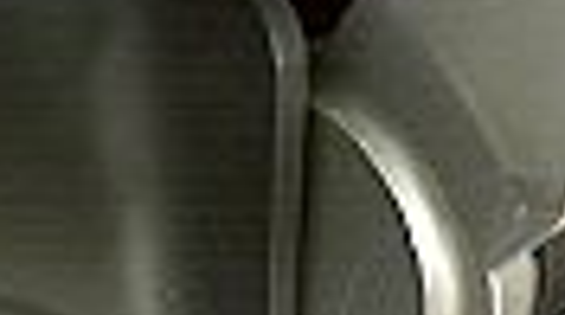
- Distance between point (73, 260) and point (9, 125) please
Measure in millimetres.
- Somewhere around 47 millimetres.
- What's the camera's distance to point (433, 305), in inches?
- Somewhere near 5.9 inches.
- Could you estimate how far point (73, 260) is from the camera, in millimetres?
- Close to 171 millimetres.
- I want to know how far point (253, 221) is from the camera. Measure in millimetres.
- About 169 millimetres.
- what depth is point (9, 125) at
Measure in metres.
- Maybe 0.149 metres.
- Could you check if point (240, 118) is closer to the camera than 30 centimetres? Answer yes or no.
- yes
